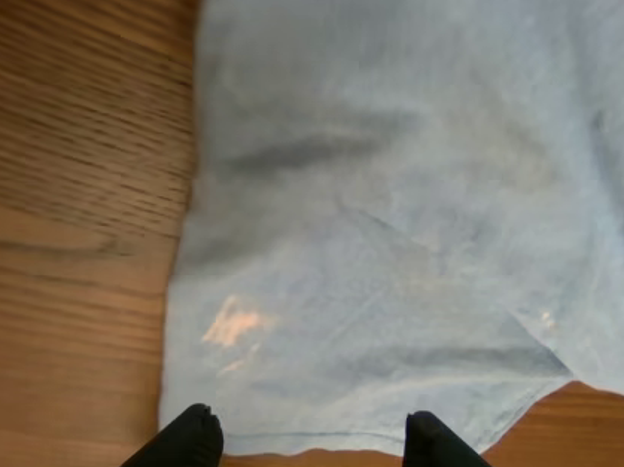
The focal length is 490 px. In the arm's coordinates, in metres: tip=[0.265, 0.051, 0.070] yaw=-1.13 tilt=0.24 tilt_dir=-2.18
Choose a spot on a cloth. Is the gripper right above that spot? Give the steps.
Cloth: at (487, 219)
Going straight down, the gripper lands at: (283, 214)
Gap right in the picture ≈ 0.071 m
Gap up in the picture ≈ -0.007 m
Picture right, in the arm's axes = (cos(yaw), sin(yaw)) = (cos(-1.13), sin(-1.13)) = (0.427, -0.904)
Picture up, in the arm's axes = (-sin(yaw), cos(yaw)) = (0.904, 0.427)
Move = gap right × picture right + gap up × picture up = 0.071 × (0.427, -0.904) + (-0.007) × (0.904, 0.427) = (0.024, -0.067) m
New position = tip + move = (0.265, 0.051) + (0.024, -0.067) = (0.289, -0.016) m
Distance to move = √(0.024² + (-0.067)²) = 0.071 m
Lined up (within 0.02 m)? 0.071 ≥ 0.02, so no
